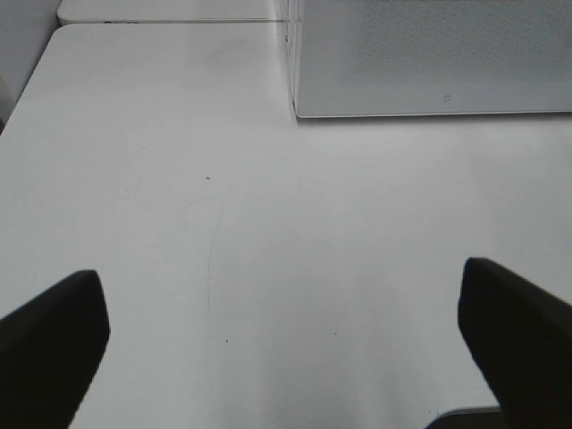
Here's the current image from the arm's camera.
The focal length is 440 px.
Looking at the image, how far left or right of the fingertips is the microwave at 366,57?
Best guess: 10cm right.
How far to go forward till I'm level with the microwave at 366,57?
Roughly 40cm ahead of the tips.
